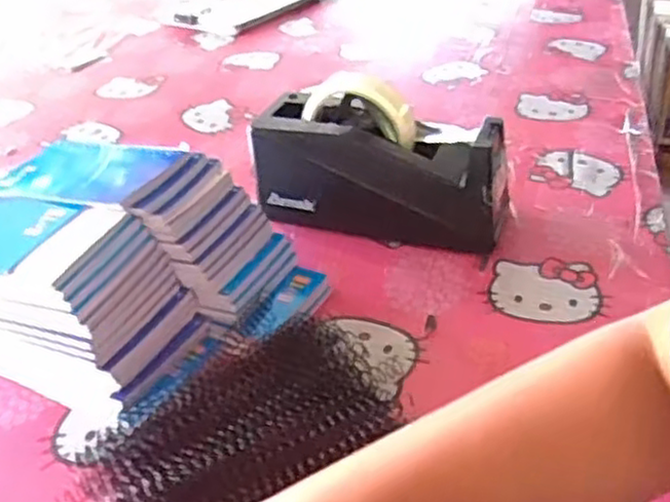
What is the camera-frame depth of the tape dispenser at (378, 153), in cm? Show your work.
Opposite edges: (249, 135), (507, 184)
True size across the line of sight ≈ 21.5 cm
Size in pixels = sqrt((507 - 249)^2 + (184 - 135)^2) = 263 px
Focal length ≈ 740 px
Distance from the camera = focal length * true size / size in pixels = 740 * 21.5 / 263 = 60.5 cm
